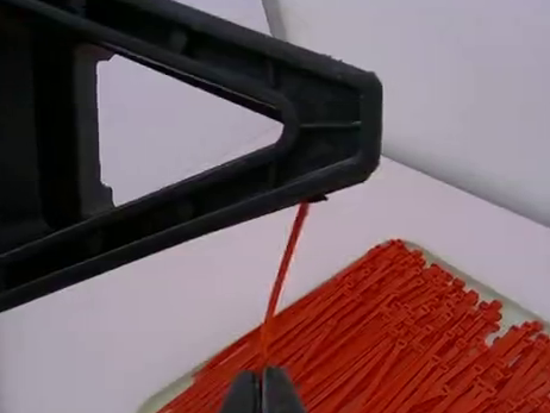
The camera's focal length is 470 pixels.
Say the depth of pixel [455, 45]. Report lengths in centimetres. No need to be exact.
approximately 57 cm

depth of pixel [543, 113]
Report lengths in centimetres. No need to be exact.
approximately 51 cm

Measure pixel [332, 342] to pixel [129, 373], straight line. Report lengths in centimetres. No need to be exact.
approximately 23 cm

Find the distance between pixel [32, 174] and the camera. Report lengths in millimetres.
approximately 82 mm

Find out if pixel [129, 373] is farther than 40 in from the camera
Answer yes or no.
no

